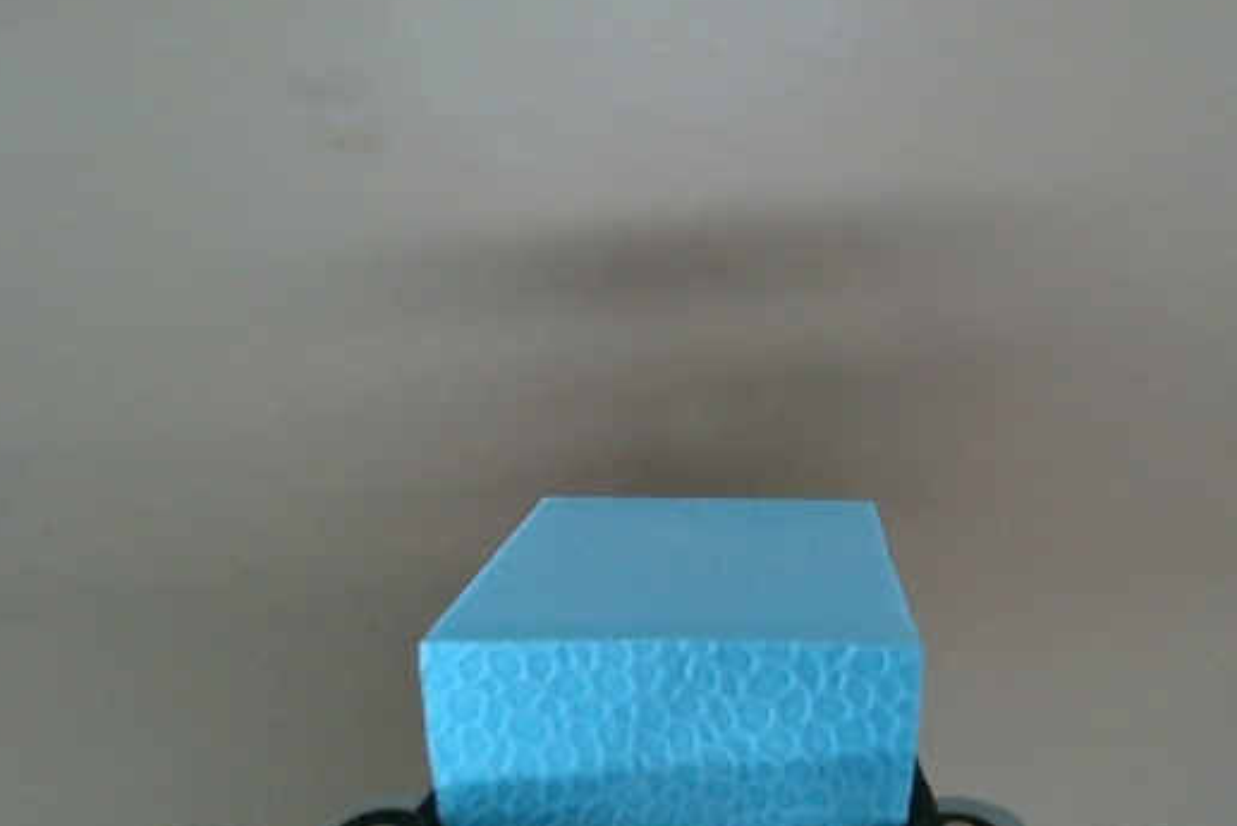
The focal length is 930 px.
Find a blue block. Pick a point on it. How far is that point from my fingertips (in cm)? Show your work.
Where the fingertips would meet: pixel (695, 744), depth ≈ 16.4 cm
Blue block: pixel (675, 683), depth ≈ 11.1 cm
Ahead = object depth - fingertip depth = 11.1 - 16.4 = -5.3 cm
Right of the fingertips ≈ 0.1 cm
Down from the fingertips ≈ -2.7 cm
Straight-line distance = √(ahead² + right² + down²) = √((-5.3)² + 0.1² + (-2.7)²) = 5.9 cm
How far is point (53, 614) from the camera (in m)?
0.376
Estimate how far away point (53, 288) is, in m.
0.337
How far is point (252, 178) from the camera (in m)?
0.332
